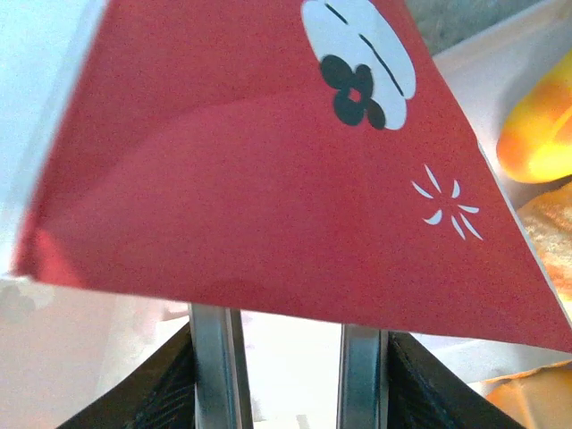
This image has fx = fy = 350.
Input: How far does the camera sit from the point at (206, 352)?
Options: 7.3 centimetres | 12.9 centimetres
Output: 7.3 centimetres
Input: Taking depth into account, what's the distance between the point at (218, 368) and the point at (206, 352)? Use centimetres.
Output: 0.4 centimetres
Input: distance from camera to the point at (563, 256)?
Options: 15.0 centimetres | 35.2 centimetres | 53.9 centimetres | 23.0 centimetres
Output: 15.0 centimetres
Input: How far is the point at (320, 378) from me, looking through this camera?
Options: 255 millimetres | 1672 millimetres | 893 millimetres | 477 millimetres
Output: 255 millimetres
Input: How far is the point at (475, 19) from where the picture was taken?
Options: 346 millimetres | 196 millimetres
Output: 196 millimetres
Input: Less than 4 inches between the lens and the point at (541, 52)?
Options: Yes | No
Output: No
